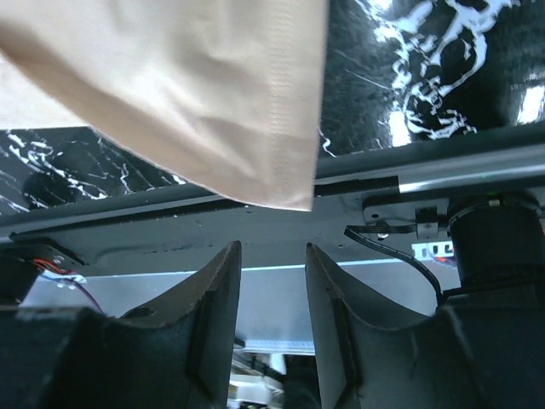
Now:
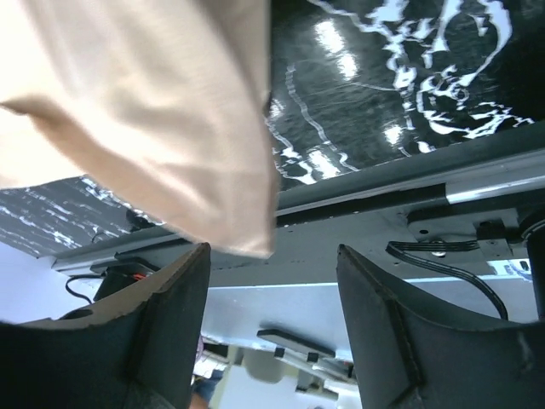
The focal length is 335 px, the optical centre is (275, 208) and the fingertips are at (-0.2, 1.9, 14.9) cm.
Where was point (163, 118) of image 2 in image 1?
[222, 71]
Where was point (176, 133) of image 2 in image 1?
[229, 88]
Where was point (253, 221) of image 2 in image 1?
[295, 181]
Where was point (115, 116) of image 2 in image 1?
[175, 59]
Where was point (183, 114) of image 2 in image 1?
[246, 70]
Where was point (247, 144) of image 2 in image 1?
[299, 108]
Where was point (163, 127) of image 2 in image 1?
[217, 80]
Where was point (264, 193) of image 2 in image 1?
[310, 156]
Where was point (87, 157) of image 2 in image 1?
[75, 102]
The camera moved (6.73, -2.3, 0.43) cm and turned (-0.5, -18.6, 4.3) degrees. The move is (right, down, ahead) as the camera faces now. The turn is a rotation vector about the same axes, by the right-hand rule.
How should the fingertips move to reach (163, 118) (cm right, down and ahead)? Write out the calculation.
Match in image 1: (222, 71)
Lens distortion: small
Corrected for the turn = (222, 71) rotated by (0.5, 18.6, -4.3) degrees = (321, 68)
Shift in x = 321 − 163 = 158 px
Pixels from centre = 321 − 275 = 46 px
Depth = (focal length × move right − pixels from centre × move ahead) ÷ shift = (335 × 6.73 − 46 × 0.43) ÷ 158 = (2254.55 − 19.78) ÷ 158 = 2234.77 ÷ 158 = 14.1 cm
Right of the camera = (x − centre x) × depth ÷ focal length = (163 − 275) × 14.1 ÷ 335 = -4.7 cm
Down from the camera = (y − centre y) × depth ÷ focal length = (118 − 208) × 14.1 ÷ 335 = -3.8 cm
Offset = (right, down, depth) − fingertips = (-4.7, -3.8, 14.1) − (-0.2, 1.9, 14.9) = (-4.5, -5.7, -0.8) cm
Would the fingertips close on that exact spot? no
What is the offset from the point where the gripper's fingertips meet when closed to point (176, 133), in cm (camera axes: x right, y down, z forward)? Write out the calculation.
Match in image 1: (229, 88)
Lens distortion: small
Corrected for the turn = (229, 88) rotated by (0.5, 18.6, -4.3) degrees = (330, 84)
Shift in x = 330 − 176 = 154 px
Pixels from centre = 330 − 275 = 55 px
Depth = (focal length × move right − pixels from centre × move ahead) ÷ shift = (335 × 6.73 − 55 × 0.43) ÷ 154 = (2254.55 − 23.65) ÷ 154 = 2230.9 ÷ 154 = 14.5 cm
Right of the camera = (x − centre x) × depth ÷ focal length = (176 − 275) × 14.5 ÷ 335 = -4.3 cm
Down from the camera = (y − centre y) × depth ÷ focal length = (133 − 208) × 14.5 ÷ 335 = -3.2 cm
Offset = (right, down, depth) − fingertips = (-4.3, -3.2, 14.5) − (-0.2, 1.9, 14.9) = (-4.1, -5.1, -0.4) cm
Would the fingertips close on that exact spot? no
